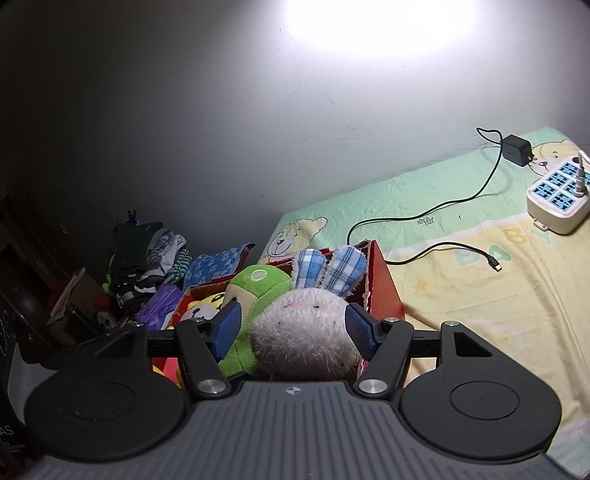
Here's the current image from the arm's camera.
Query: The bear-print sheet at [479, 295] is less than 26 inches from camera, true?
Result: Yes.
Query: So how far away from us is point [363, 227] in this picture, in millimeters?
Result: About 530 millimeters.
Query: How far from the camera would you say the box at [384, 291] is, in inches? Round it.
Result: 10 inches.
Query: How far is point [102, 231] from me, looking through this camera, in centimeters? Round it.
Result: That's 115 centimeters.
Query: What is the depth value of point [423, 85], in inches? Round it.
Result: It's roughly 18 inches from the lens.
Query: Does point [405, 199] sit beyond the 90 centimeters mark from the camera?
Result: No.
